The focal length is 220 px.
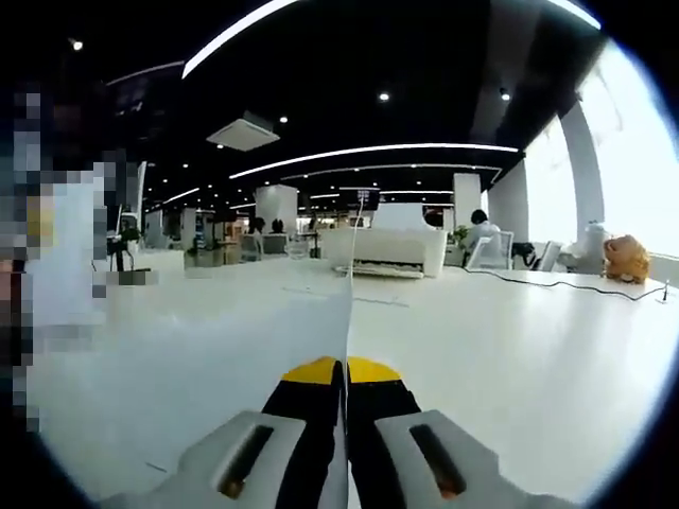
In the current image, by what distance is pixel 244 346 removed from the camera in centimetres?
23.1

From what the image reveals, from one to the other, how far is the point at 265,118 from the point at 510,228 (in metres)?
5.401

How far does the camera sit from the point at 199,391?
13.5 cm

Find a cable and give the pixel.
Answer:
(554, 284)

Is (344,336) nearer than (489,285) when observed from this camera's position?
Yes

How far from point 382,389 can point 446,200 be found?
6.119m

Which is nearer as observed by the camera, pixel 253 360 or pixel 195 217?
pixel 253 360

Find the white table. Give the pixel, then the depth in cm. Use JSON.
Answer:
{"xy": [510, 371], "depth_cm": 15.3}

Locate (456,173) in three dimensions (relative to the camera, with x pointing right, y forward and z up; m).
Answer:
(2.953, 4.798, 2.137)

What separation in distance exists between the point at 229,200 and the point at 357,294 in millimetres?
5878

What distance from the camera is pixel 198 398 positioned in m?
0.127

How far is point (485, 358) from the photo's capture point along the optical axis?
0.617 feet

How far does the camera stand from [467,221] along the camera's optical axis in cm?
478.2

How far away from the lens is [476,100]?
81.11 inches

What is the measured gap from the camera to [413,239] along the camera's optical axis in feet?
2.211

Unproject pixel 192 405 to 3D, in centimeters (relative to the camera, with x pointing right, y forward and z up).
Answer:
(-11.4, 11.6, -11.5)

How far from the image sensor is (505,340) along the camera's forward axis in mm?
217

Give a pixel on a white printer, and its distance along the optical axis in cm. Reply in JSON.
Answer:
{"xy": [398, 246], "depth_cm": 70.8}

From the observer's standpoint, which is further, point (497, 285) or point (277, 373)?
point (497, 285)

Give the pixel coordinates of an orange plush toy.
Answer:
(622, 260)

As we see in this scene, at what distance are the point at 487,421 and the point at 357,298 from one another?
357 millimetres
